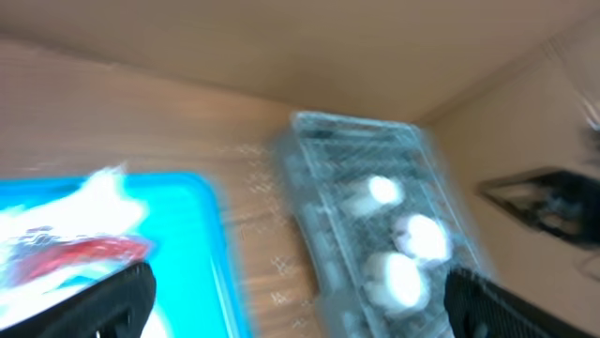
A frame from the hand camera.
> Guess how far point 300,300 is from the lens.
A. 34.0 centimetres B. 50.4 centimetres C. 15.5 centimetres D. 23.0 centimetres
B.
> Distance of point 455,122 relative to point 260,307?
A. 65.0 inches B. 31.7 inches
B.
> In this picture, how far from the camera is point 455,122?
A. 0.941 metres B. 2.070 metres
A.
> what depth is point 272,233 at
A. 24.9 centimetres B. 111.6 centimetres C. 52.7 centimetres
C.
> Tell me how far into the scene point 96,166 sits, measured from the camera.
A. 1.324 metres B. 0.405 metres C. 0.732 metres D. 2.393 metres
B.
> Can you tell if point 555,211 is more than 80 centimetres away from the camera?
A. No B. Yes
A.
